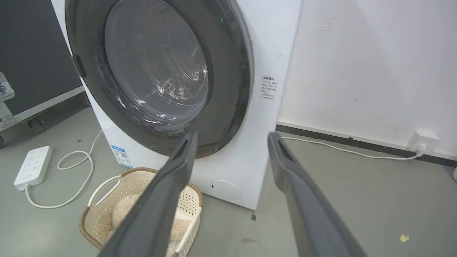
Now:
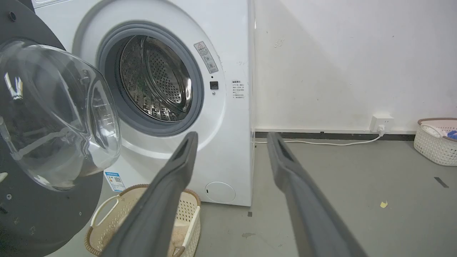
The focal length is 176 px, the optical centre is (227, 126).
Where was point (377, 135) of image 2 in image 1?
[415, 153]
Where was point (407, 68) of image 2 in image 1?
out of view
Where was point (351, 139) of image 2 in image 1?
[382, 151]
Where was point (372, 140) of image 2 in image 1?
[406, 158]
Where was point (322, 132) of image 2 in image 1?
[350, 138]
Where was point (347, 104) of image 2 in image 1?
[389, 113]
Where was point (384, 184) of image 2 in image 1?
[409, 214]
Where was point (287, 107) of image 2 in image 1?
[317, 104]
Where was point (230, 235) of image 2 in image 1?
[229, 237]
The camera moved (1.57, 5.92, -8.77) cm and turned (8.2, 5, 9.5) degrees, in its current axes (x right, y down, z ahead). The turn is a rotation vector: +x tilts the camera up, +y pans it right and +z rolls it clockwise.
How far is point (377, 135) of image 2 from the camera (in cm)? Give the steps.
Match in image 1: (415, 153)
Lens distortion: too large to triangulate
Depth by eye ≈ 97.1 cm
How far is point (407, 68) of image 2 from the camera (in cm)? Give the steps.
Match in image 1: out of view, so can't triangulate
Depth by eye ≈ 80.9 cm
